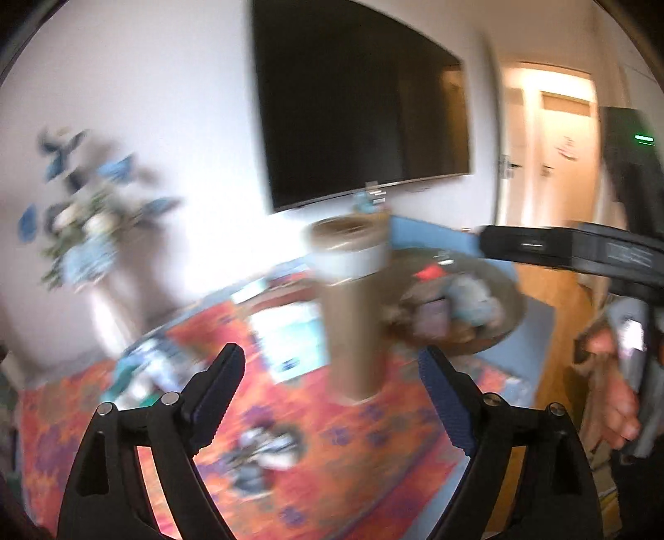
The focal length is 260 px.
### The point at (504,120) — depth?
The camera is 1207 mm from the point at (504,120).

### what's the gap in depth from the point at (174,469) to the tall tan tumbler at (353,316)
by 193 mm

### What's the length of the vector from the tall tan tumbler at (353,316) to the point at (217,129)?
Approximately 455 mm.

